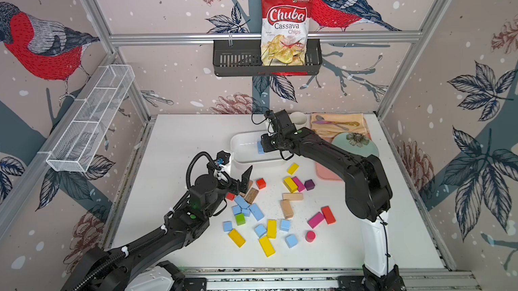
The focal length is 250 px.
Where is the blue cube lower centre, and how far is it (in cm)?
(260, 229), 85.5 cm
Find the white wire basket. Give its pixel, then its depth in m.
(110, 83), 0.914 m
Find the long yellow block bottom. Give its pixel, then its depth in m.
(268, 249), 0.823 m
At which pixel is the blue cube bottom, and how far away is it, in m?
(291, 240), 0.832 m
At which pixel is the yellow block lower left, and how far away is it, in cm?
(236, 237), 84.6 cm
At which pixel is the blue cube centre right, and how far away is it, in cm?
(285, 224), 88.3 cm
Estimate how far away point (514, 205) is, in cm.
64.8
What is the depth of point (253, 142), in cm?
110.1
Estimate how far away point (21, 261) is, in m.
0.600
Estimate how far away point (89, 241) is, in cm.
84.1
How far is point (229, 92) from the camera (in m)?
1.170
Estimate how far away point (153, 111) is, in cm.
124.3
